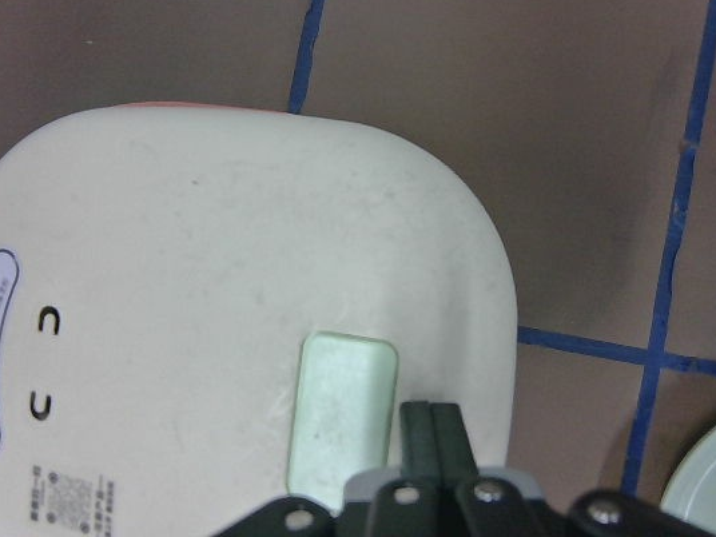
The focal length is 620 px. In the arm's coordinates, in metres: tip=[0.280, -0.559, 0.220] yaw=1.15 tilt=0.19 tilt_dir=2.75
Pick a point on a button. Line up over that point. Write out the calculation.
Button: at (342, 410)
Going straight down, the gripper lands at: (407, 337)
Offset right in the image ≈ -0.025 m
Offset up in the image ≈ 0.001 m
Image right, in the arm's axes = (cos(yaw), sin(yaw)) = (cos(1.15), sin(1.15)) = (0.408, 0.913)
Image up, in the arm's axes = (-sin(yaw), cos(yaw)) = (-0.913, 0.408)
Move = offset right · image right + offset up · image up = -0.025 · (0.408, 0.913) + 0.001 · (-0.913, 0.408) = (-0.011, -0.022) m
New position = tip + move = (0.280, -0.559) + (-0.011, -0.022) = (0.269, -0.581) m
Distance to move = √((-0.011)² + (-0.022)²) = 0.025 m
Already lined up (within 0.02 m)? 0.025 ≥ 0.02, so no
